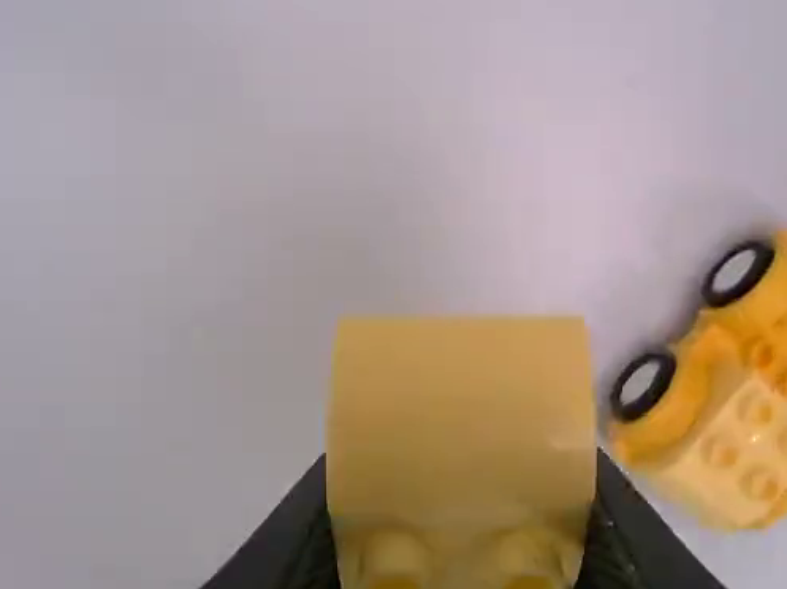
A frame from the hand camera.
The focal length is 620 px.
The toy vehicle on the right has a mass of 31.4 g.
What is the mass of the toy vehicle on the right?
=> The toy vehicle has a mass of 31.4 g.
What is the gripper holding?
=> The gripper is holding a yellow toy block.
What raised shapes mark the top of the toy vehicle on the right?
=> It has raised round studs on top.
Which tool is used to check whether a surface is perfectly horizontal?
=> A spirit level is used to check that.
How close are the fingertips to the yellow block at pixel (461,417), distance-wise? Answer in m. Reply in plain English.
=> The yellow block at pixel (461,417) lies roughly 0.026 m from the fingertips.
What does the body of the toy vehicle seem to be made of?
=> It seems to be made of plastic.
